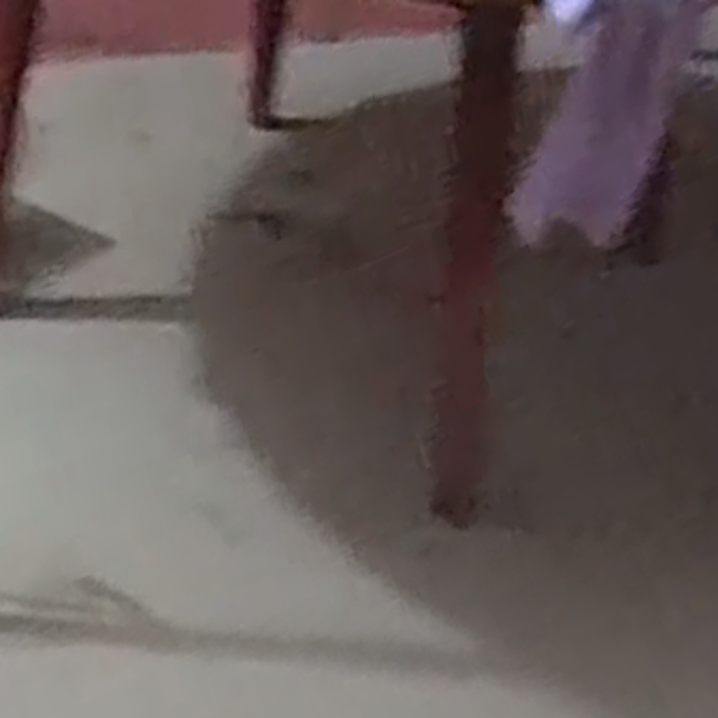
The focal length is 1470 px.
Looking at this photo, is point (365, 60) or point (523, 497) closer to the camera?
point (523, 497)

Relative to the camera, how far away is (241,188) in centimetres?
208.6

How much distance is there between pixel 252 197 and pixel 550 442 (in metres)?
0.69

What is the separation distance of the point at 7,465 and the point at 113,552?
0.16m

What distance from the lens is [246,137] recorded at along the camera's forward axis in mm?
2023

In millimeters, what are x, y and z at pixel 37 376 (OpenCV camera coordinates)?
(-363, 19, 1652)

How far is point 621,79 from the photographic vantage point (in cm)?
103.0

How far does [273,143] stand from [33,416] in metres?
0.59

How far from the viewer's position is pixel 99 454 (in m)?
1.65

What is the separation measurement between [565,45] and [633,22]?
0.05 m

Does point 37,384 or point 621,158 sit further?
point 37,384

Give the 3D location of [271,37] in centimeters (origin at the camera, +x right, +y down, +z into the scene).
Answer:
(-11.7, -43.1, 196.6)

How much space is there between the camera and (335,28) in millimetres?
1911

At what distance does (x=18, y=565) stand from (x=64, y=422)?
0.568 ft

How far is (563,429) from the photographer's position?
1599mm

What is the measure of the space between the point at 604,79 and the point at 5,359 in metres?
0.87

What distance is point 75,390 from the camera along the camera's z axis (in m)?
1.65

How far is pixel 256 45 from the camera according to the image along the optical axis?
192.4 centimetres

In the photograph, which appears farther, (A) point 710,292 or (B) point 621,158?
(A) point 710,292

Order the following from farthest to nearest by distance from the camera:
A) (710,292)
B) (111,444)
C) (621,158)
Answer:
(710,292), (111,444), (621,158)

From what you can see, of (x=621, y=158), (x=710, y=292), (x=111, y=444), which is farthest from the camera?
(x=710, y=292)

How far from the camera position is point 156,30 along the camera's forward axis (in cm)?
185.0

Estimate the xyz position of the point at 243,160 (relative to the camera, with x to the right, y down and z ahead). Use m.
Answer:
(-0.160, -0.275, 2.034)
